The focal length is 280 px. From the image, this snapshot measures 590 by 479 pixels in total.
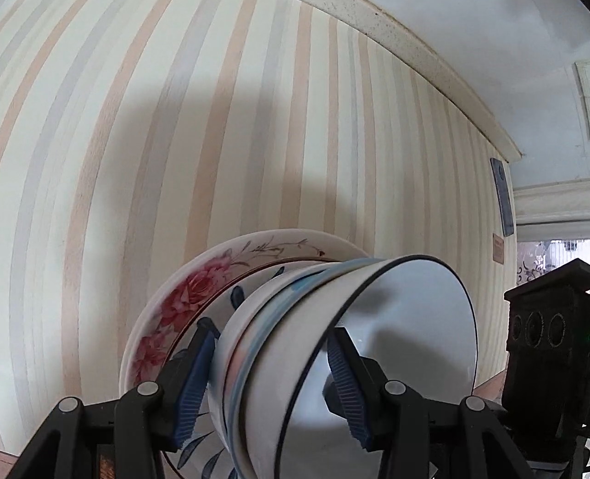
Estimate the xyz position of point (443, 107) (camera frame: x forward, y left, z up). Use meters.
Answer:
(0.363, -0.237, 0.211)

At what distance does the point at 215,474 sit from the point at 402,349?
5.54 inches

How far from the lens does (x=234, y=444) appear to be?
0.235 feet

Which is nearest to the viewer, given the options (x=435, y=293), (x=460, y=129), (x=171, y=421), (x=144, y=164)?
(x=171, y=421)

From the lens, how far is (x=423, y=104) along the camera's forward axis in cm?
32.9

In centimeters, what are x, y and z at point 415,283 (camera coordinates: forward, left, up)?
(11.4, -5.3, -1.8)

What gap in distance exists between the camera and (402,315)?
4.86 inches

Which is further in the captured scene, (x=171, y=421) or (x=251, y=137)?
(x=251, y=137)

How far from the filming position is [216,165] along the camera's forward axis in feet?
0.60

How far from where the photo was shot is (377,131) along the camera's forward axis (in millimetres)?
269

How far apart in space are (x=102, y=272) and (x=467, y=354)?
20.9cm

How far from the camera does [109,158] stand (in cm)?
14.6

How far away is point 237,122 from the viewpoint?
19.3 cm

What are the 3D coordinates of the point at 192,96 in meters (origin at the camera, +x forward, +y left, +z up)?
(0.177, 0.071, 0.106)

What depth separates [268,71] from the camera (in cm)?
21.0

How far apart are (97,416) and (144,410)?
0.02 m

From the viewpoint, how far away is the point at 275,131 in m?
0.21

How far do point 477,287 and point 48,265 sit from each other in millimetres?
507

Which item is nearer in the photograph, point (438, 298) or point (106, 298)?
point (438, 298)

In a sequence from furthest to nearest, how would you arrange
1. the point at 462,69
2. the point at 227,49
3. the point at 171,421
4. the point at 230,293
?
the point at 462,69
the point at 227,49
the point at 230,293
the point at 171,421

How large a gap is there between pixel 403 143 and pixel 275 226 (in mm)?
192

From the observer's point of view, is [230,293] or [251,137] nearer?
[230,293]

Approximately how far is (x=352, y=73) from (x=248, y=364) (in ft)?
0.96
